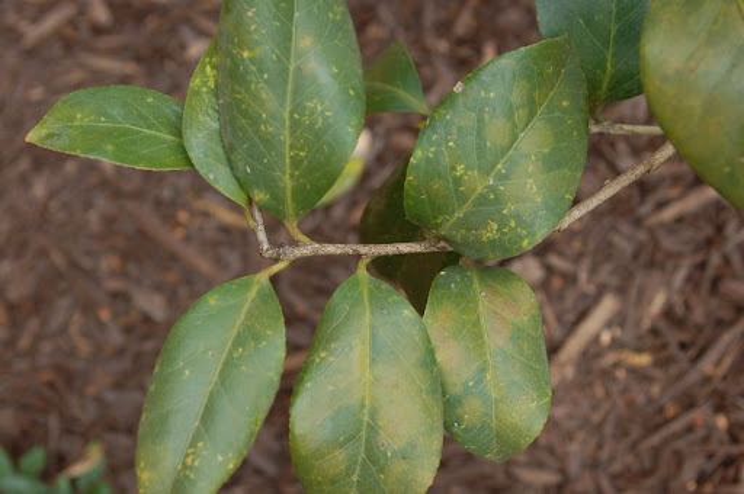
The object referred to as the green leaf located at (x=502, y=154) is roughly 6.8 centimeters long.
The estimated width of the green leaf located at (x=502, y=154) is 4.7 centimeters.
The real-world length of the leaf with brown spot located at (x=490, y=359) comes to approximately 6.2 centimeters.
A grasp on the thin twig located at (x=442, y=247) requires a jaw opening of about 0.3 centimeters.
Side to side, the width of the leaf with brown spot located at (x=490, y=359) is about 3.3 centimeters.
